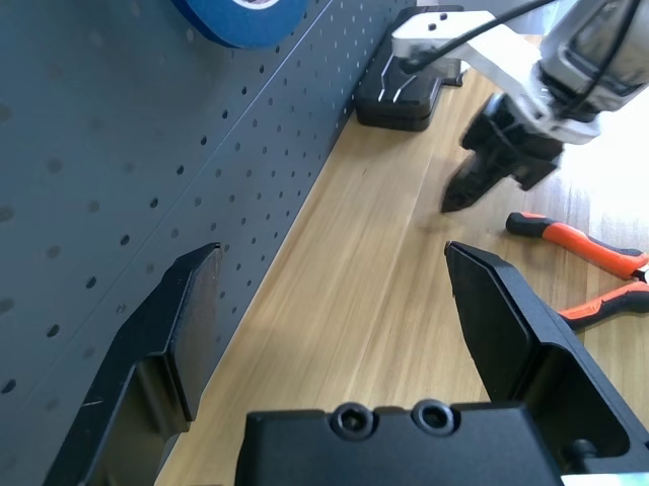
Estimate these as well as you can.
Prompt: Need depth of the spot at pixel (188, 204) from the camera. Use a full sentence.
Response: The estimated depth of the spot at pixel (188, 204) from the camera is 226 millimetres.

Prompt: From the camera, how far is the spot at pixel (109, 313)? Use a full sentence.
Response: Along the camera's viewing axis, the spot at pixel (109, 313) is 189 millimetres out.

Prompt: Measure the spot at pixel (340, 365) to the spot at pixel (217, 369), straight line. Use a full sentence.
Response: The estimated distance from the spot at pixel (217, 369) to the spot at pixel (340, 365) is 92 millimetres.

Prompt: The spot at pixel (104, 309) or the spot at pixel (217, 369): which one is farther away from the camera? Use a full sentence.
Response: Checking the spot at pixel (104, 309) against the spot at pixel (217, 369), the farther from the camera turns out to be the spot at pixel (217, 369).

